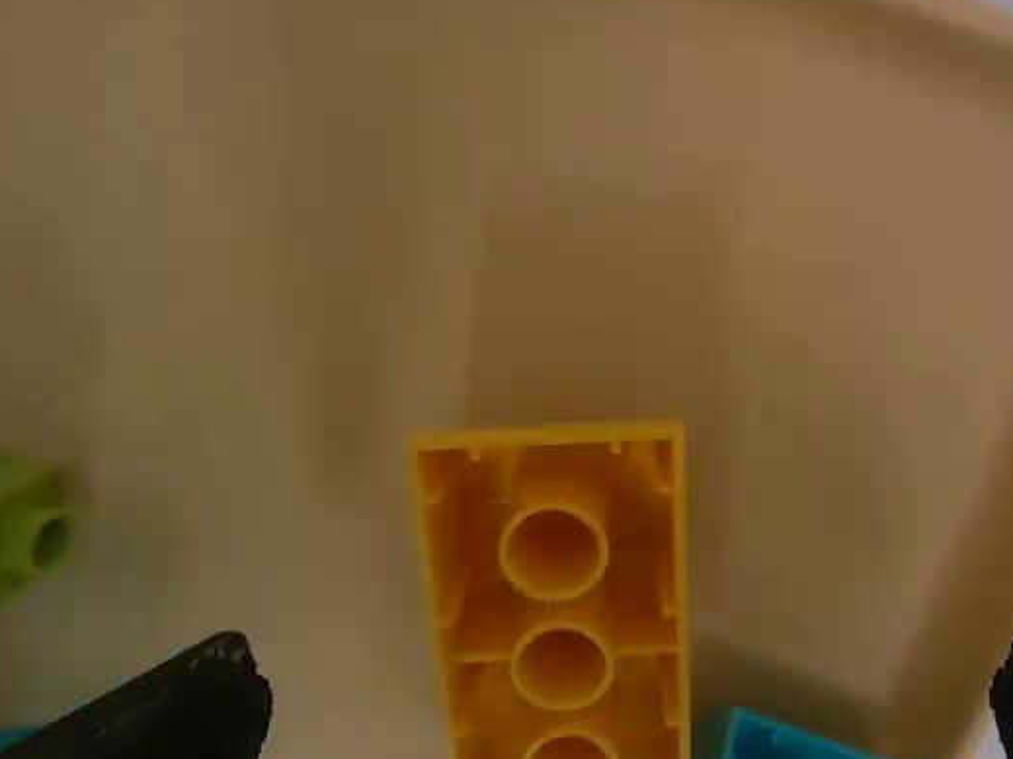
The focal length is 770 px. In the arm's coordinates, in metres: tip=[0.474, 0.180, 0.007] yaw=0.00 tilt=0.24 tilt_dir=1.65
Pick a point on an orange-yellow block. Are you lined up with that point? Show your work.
Orange-yellow block: pixel (567, 594)
Where the gripper would land: (626, 663)
Gap right in the picture ≈ -0.007 m
Gap up in the picture ≈ 0.010 m
Picture right, in the arm's axes = (cos(yaw), sin(yaw)) = (cos(0.00), sin(0.00)) = (1.000, 0.000)
Picture up, in the arm's axes = (-sin(yaw), cos(yaw)) = (0.000, 1.000)
Move = gap right × picture right + gap up × picture up = -0.007 × (1.000, 0.000) + 0.010 × (0.000, 1.000) = (-0.007, 0.010) m
New position = tip + move = (0.474, 0.180) + (-0.007, 0.010) = (0.467, 0.190) m
Length of the move = √((-0.007)² + 0.010²) = 0.012 m
Lined up (within 0.02 m)? 0.012 < 0.02, so yes
